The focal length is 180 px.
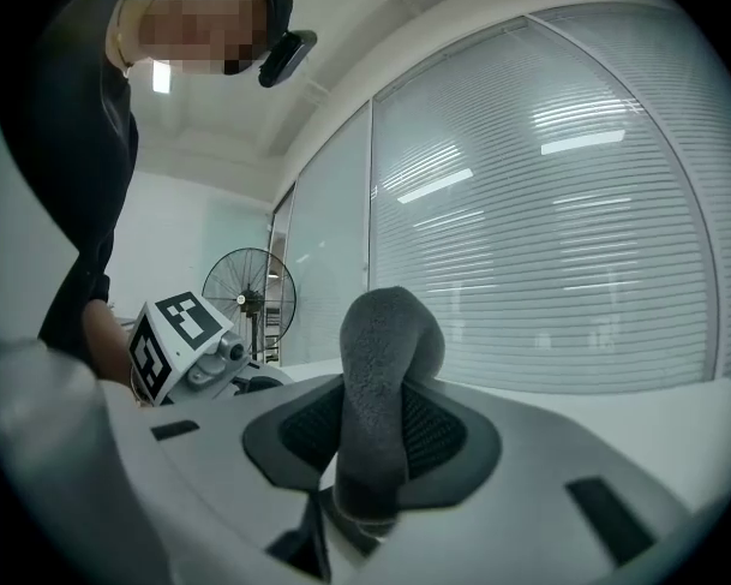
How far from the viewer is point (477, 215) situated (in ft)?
1.396

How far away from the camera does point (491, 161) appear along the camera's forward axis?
380mm

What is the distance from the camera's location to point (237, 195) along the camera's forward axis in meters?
1.925

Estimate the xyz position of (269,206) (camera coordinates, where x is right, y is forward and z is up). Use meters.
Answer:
(-1.333, 2.195, 1.179)

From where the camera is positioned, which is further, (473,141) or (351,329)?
(473,141)

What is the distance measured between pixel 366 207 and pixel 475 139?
492mm

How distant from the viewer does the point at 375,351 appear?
3.50 inches

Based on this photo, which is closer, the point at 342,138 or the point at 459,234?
the point at 459,234

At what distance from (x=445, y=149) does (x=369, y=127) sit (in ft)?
1.856

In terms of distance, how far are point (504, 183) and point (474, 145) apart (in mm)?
178

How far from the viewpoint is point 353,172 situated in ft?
2.785

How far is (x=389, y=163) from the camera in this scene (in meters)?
0.670

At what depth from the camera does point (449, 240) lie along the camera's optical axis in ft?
1.604

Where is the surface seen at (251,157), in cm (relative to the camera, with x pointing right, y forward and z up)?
(-168.1, 201.8, 193.1)

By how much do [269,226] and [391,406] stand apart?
8.689ft

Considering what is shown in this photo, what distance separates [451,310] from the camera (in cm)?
48.3

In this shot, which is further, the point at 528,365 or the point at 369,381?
the point at 528,365

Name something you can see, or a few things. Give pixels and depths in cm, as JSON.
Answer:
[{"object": "cloth", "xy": [387, 358], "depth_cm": 8.8}, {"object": "fan", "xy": [250, 298], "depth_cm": 114.1}]
